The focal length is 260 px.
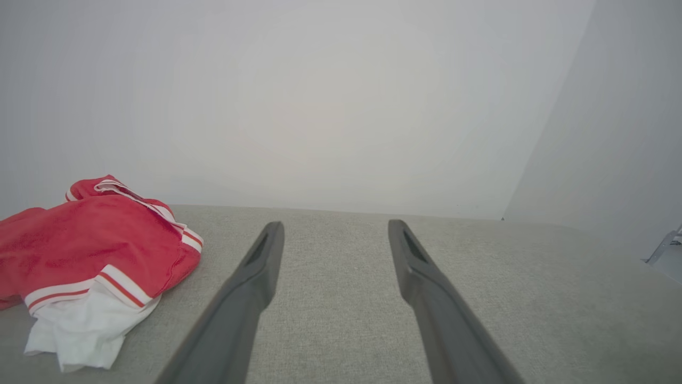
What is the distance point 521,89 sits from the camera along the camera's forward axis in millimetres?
617

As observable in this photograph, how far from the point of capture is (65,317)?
0.633 ft

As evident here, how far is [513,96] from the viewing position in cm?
62.2

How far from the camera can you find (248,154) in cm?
57.6

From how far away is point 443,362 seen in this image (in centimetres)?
5.9

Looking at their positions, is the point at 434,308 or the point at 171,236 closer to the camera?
the point at 434,308

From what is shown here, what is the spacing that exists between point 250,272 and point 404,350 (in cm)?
21.0

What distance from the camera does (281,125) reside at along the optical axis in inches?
22.07

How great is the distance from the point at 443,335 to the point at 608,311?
37.6cm

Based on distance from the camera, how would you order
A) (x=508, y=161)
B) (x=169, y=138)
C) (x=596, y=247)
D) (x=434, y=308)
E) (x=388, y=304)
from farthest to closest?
(x=508, y=161)
(x=169, y=138)
(x=596, y=247)
(x=388, y=304)
(x=434, y=308)

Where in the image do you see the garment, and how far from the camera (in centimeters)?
[90,251], 24.0 centimeters

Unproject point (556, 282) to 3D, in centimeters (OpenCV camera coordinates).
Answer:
(27.1, 12.1, 31.2)

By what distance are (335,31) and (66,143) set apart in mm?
584

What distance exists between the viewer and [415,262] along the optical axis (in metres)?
0.080

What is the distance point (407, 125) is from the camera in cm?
61.0

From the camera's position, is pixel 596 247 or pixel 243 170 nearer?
pixel 596 247

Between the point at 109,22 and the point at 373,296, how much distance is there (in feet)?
1.972

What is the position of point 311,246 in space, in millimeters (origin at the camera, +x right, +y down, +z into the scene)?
(-36, 80, 339)
